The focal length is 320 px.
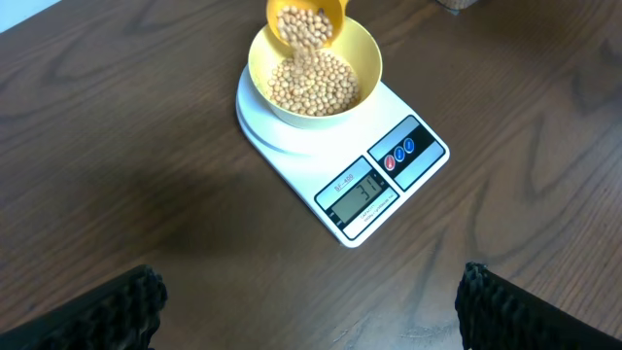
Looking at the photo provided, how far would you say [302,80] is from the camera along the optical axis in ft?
1.016

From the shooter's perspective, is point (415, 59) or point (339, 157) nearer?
point (339, 157)

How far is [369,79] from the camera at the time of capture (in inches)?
11.66

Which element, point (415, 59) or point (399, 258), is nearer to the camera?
point (399, 258)

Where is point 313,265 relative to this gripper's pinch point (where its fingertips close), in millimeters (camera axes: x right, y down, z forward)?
(1, 51, 201)

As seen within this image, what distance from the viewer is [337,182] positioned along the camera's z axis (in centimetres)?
30.5

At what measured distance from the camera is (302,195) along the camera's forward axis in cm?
29.9

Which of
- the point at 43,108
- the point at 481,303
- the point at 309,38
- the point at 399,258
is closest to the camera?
the point at 481,303

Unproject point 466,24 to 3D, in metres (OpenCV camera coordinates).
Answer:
(0.199, -0.197, 0.410)

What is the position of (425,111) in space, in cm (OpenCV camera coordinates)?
(12.8, -7.3, 36.1)

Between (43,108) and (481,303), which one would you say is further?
(43,108)

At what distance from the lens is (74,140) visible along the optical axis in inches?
13.14

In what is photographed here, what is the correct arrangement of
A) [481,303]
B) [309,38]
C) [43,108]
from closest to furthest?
[481,303], [309,38], [43,108]

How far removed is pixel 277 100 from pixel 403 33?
21.2 centimetres

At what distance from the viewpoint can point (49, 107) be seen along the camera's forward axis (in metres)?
0.347

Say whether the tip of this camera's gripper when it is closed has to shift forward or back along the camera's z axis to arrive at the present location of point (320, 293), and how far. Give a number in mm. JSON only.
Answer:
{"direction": "forward", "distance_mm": 193}

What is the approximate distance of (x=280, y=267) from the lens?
0.295 m

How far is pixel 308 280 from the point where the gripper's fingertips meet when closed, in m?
0.206

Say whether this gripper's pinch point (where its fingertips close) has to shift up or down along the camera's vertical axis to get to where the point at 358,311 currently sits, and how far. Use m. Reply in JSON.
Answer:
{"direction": "down", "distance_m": 0.089}

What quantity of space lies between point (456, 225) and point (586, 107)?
231 mm

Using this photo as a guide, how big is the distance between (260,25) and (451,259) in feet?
1.143

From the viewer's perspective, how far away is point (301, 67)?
0.316 m

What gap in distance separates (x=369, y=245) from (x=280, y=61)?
0.203 metres

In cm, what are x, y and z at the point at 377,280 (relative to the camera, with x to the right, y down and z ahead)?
(5.9, 9.8, 29.4)

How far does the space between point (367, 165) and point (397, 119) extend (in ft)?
0.207

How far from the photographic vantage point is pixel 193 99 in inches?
14.01

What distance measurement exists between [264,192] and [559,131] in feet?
1.115
